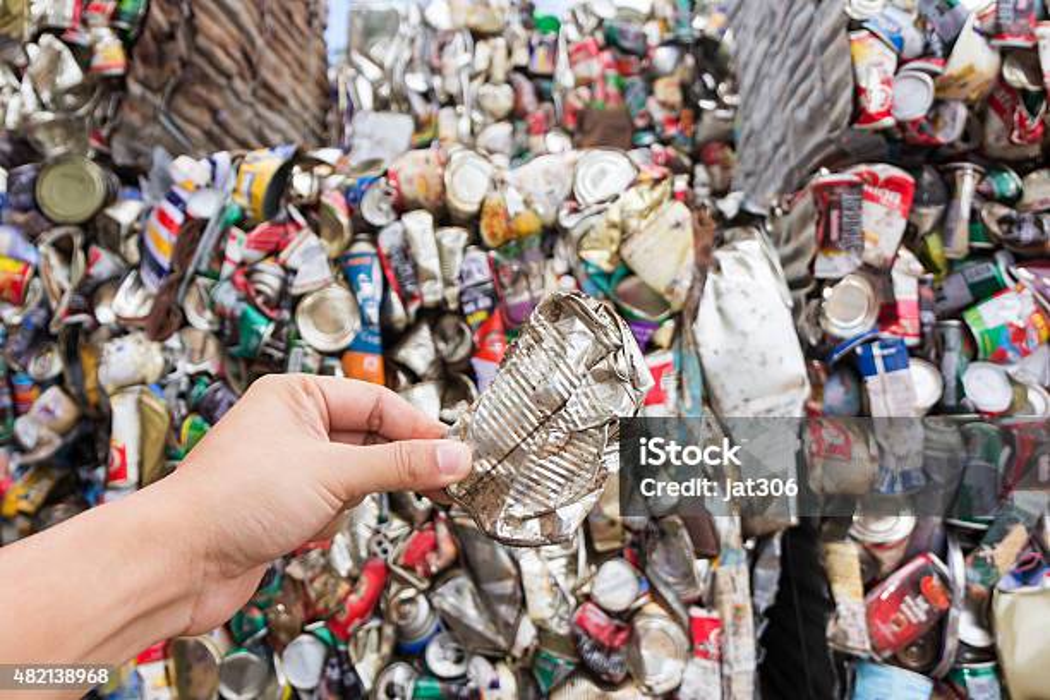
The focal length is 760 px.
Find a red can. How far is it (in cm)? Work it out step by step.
Pixel: (908, 604)
Endpoints: (872, 649), (941, 561)
Apparent span = √((941 − 872)² + (649 − 561)²) = 112 px
True span ≈ 11.0 cm
Depth = focal length × true span ÷ apparent span = 760 × 11.0 ÷ 112 = 74.6 cm
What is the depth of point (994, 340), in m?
0.79
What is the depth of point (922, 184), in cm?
82.2
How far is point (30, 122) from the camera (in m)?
0.93
